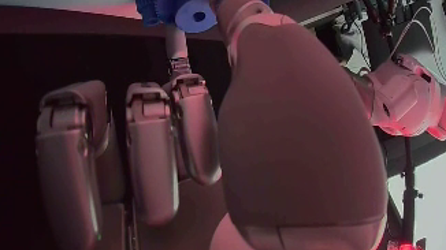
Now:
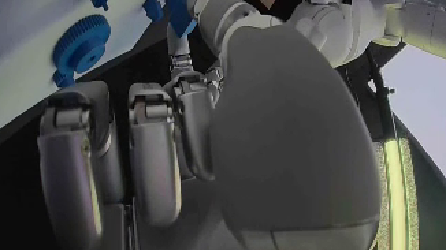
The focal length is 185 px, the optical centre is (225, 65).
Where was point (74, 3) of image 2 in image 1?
out of view
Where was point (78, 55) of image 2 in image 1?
out of view
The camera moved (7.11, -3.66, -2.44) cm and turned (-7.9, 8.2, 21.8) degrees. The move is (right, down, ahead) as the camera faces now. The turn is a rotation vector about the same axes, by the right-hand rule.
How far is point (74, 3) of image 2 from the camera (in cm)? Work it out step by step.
In image 1: out of view, so can't triangulate
Depth ~ 10.6 cm
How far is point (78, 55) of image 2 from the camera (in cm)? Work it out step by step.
In image 1: out of view, so can't triangulate
Depth ~ 13.3 cm
